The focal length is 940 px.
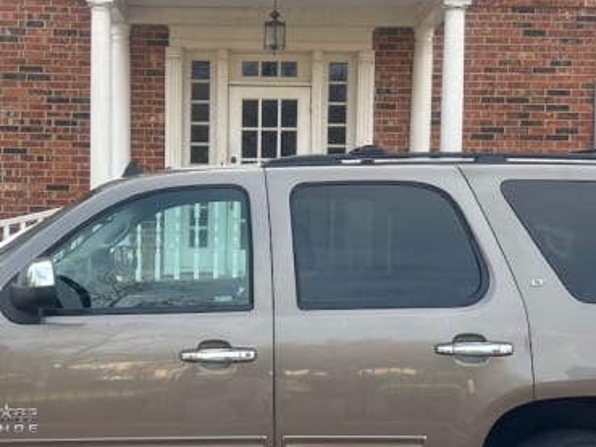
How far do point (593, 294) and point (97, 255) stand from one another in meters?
1.95

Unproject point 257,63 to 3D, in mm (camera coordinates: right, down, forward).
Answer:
(-440, -1725, 10113)

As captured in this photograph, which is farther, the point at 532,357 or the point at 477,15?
the point at 477,15

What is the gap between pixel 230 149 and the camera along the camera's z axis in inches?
397

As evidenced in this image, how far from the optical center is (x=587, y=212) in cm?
383

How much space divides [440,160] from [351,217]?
1.54ft

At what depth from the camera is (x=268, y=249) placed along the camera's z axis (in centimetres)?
367

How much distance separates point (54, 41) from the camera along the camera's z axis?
949 centimetres

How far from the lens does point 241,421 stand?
11.5ft

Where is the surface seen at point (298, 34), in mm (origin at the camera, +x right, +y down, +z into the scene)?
(-5, -1958, 9741)

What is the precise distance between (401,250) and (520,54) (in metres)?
6.65

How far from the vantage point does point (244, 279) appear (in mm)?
3656

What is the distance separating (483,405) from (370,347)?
1.56 feet

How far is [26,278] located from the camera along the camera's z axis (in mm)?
3486

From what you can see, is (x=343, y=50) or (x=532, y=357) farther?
(x=343, y=50)

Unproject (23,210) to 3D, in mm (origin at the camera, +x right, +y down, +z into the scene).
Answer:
(-2819, -132, 9467)

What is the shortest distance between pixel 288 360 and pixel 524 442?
3.28ft

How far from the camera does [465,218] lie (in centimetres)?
378

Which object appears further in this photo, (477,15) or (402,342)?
(477,15)

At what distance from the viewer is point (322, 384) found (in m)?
3.53

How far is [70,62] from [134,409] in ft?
22.0
